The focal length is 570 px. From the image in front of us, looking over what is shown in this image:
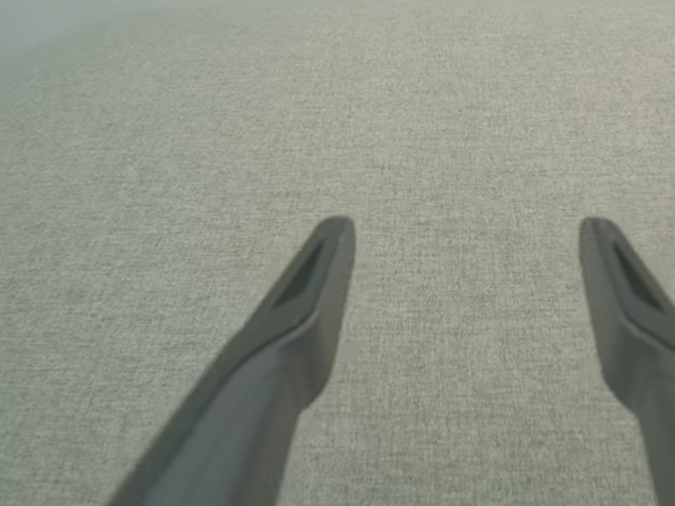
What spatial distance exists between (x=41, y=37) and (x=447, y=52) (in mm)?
763

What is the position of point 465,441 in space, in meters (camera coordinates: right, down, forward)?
(0.039, 0.057, 0.171)

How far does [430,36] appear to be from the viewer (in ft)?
1.184

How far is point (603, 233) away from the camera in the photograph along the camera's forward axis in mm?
90

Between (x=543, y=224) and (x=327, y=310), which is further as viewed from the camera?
(x=543, y=224)

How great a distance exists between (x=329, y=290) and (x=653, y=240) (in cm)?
16.7

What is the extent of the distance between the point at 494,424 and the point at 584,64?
0.752 feet

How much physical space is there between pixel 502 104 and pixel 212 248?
0.160m

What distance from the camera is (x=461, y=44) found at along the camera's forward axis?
1.123ft

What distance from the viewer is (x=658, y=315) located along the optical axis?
0.073m

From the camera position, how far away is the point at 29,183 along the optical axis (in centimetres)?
30.1

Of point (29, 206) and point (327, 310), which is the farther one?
point (29, 206)

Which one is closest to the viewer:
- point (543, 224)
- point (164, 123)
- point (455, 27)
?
point (543, 224)

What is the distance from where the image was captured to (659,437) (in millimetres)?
68

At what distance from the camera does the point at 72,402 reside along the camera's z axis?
207 millimetres

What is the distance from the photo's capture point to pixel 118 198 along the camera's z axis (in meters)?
0.276

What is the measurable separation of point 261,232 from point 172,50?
0.714 ft

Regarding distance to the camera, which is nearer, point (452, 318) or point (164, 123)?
point (452, 318)

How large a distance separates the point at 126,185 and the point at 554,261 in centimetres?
19.8

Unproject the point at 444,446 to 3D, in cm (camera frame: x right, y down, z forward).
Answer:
(3.3, 5.8, 17.2)

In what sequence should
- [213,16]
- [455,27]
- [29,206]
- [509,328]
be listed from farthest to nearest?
[213,16] > [455,27] > [29,206] > [509,328]

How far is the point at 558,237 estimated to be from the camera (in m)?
0.212

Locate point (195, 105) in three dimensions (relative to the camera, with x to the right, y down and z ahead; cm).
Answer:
(-7.6, -8.3, 32.8)
